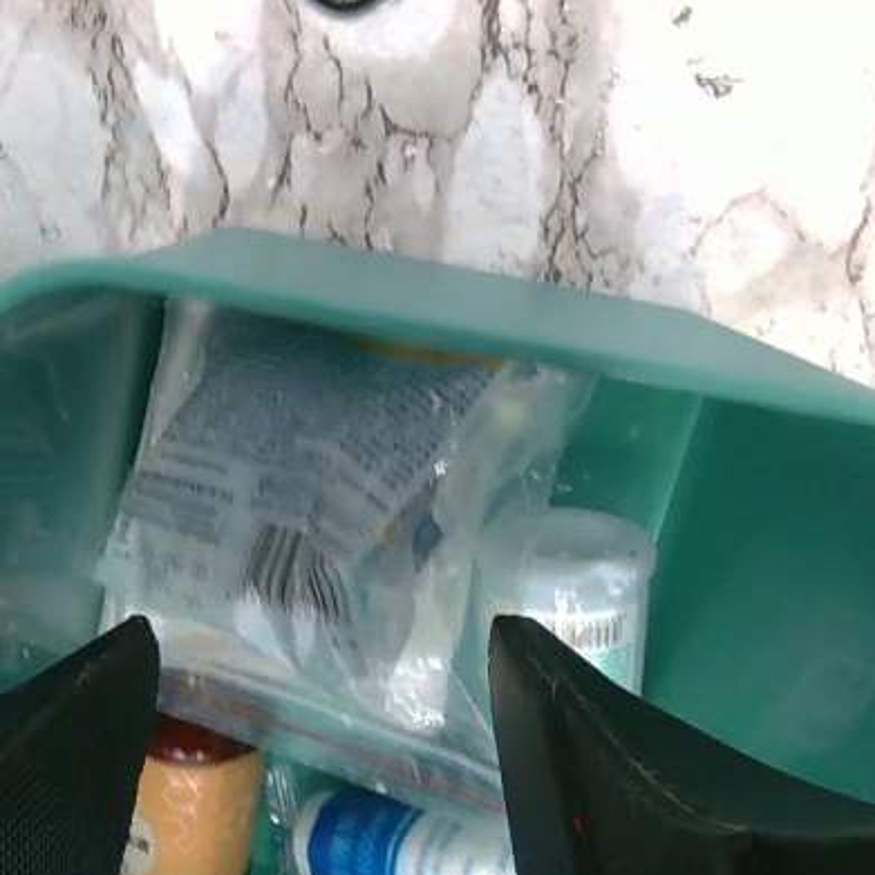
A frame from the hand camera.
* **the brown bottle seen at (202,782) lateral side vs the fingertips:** Left
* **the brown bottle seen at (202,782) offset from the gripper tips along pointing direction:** 1.6 cm
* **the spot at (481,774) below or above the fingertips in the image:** Below
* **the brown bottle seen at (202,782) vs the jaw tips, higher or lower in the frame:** Lower
